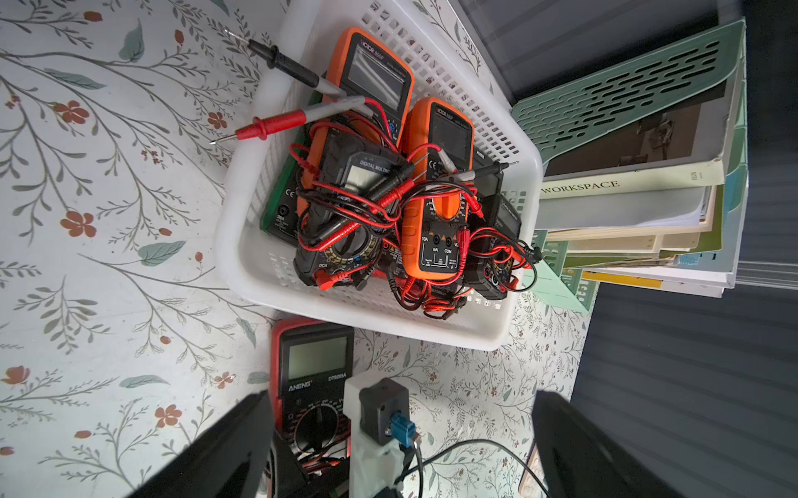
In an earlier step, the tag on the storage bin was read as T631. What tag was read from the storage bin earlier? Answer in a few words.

Tag T631

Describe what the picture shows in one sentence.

A robot's gripper is over a floral-patterned surface with a white basket of multimeters and tangled test leads, another multimeter below it, and a green holder of books and papers to the right.

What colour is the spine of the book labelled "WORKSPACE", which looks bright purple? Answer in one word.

Cream

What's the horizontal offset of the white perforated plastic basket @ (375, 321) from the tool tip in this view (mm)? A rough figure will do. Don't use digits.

left nineteen millimetres

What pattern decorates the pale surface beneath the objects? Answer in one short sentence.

It has a floral pattern of thin branches, leaves and small reddish-brown flowers.

